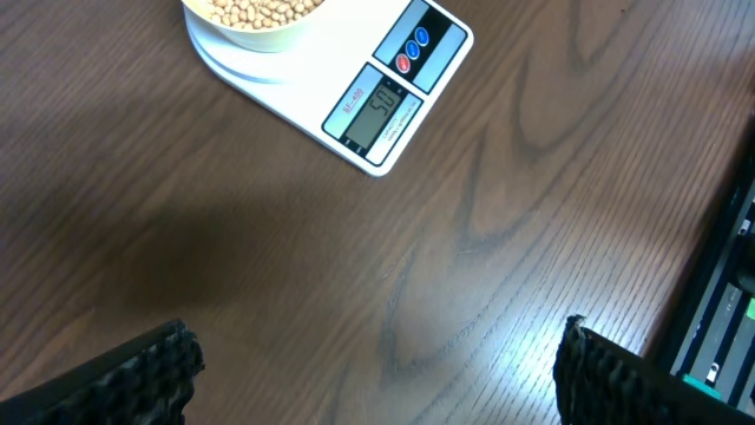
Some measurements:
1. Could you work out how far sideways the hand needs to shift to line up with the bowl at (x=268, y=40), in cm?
7.7 cm to the left
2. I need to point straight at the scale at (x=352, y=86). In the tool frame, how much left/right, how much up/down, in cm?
2.2 cm to the left, 2.9 cm up
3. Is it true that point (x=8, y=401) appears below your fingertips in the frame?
yes
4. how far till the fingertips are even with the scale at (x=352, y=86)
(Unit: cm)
24.3 cm
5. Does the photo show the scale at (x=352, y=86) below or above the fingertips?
above
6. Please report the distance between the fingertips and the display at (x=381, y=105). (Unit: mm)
239 mm
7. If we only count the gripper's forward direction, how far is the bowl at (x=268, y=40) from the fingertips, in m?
0.217 m
